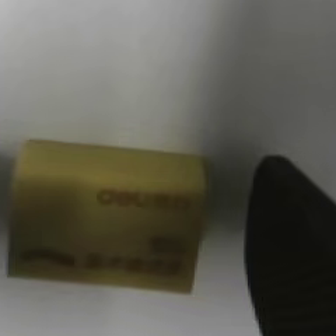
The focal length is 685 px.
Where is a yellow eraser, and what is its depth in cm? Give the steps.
Position in the image: (108, 215)
Edge pixels: (8, 207), (205, 225)
Span in the image = √((205 − 8)² + (225 − 207)²) = 198 px
Actual span ≈ 3.1 cm
Distance = focal length × actual span / span in the image = 685 × 3.1 / 198 = 10.7 cm
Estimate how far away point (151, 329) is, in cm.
12.8
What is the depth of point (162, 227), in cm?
11.0
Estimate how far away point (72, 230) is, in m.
0.110
